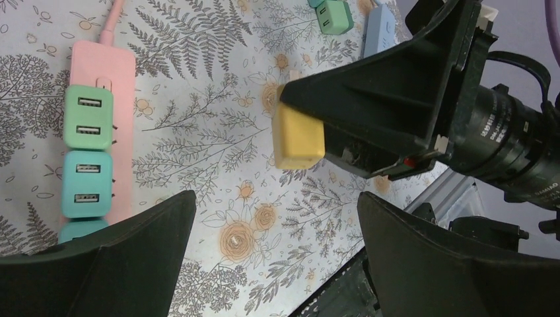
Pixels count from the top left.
Q1. If the image is covered over from the top downward, is the pink power strip hidden before the light blue plug at [88, 164]?
A1. Yes.

Q2. If a level laser beam moves upward across the image from its bottom, which of the pink power strip or the yellow plug at [298, 131] does it cross first?
A2. The yellow plug.

Q3. If a visual-servo error is the yellow plug at [298, 131]'s pixel position minus the pink power strip's, does the x part of that error point right or left?
A3. Right.

Q4. If objects are stored in an array ordered by image column, with index 0 at the left, which gets the last index: the pink power strip or the yellow plug at [298, 131]?
A4. The yellow plug.

